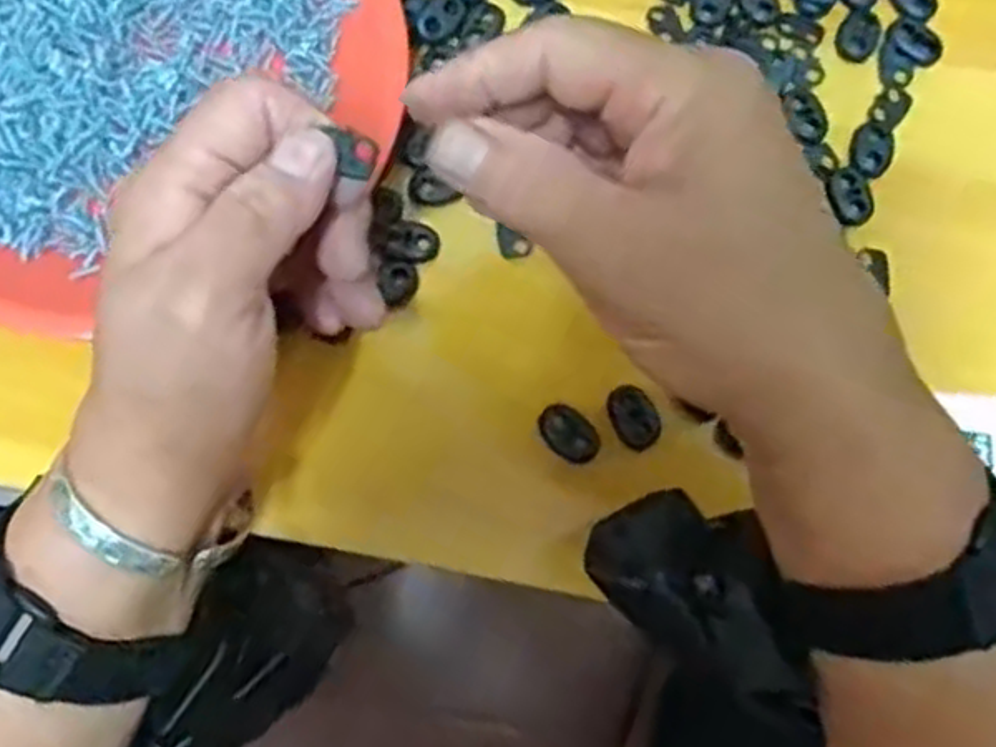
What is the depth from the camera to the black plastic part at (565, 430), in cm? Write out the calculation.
Edge pixels: (543, 409), (593, 459)
Actual size across the view ≈ 2.4 cm
Size in pixels = √((593 − 543)² + (459 − 409)²) = 71 px
Focal length ≈ 1010 px
Distance from the camera = focal length × actual size / size in pixels = 1010 × 2.4 / 71 = 34.1 cm
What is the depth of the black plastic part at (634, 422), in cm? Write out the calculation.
Edge pixels: (616, 387), (649, 448)
Actual size across the view ≈ 2.3 cm
Size in pixels = √((649 − 616)² + (448 − 387)²) = 69 px
Distance from the camera = focal length × actual size / size in pixels = 1010 × 2.3 / 69 = 33.7 cm
